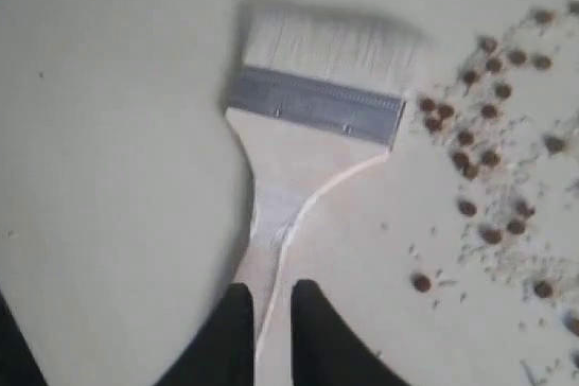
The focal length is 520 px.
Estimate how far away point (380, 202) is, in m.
0.272
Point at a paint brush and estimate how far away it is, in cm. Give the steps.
Position in the image: (313, 112)
Edges: (256, 335), (345, 13)
Span in pixels = √((345 - 256)² + (335 - 13)²) = 334 px
Physical span ≈ 18.6 cm
Distance from the camera = focal length × physical span / span in pixels = 520 × 18.6 / 334 = 29.0 cm
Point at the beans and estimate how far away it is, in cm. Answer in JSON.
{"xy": [490, 158], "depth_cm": 26.2}
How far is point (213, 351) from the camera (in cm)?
8.7
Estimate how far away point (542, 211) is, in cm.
25.2
